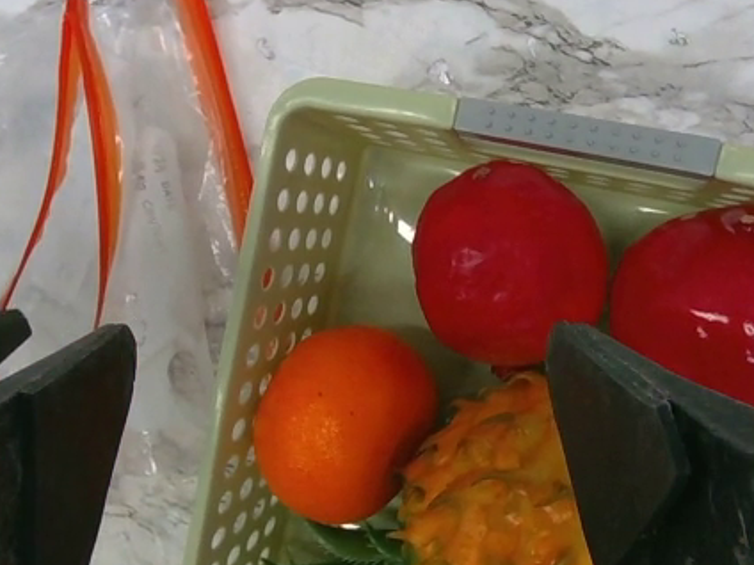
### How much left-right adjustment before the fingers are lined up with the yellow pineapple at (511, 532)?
4.9 cm to the right

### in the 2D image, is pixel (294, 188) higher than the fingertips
yes

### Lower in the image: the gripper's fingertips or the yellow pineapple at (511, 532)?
the yellow pineapple at (511, 532)

